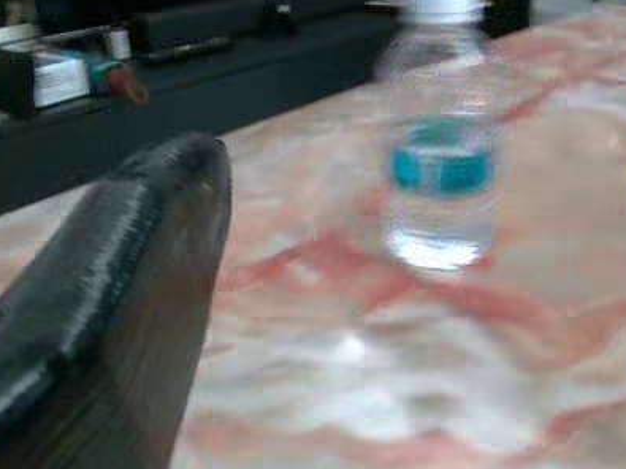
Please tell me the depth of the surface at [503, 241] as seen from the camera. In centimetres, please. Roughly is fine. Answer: The depth is 33 cm.
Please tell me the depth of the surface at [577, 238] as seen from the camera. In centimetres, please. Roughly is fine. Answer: The depth is 33 cm.
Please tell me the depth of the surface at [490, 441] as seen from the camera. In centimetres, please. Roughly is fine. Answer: The depth is 22 cm.
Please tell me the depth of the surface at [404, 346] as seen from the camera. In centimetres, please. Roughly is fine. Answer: The depth is 27 cm.
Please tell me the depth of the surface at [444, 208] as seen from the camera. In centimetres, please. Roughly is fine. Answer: The depth is 29 cm.
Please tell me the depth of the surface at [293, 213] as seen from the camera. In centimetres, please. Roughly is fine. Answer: The depth is 38 cm.
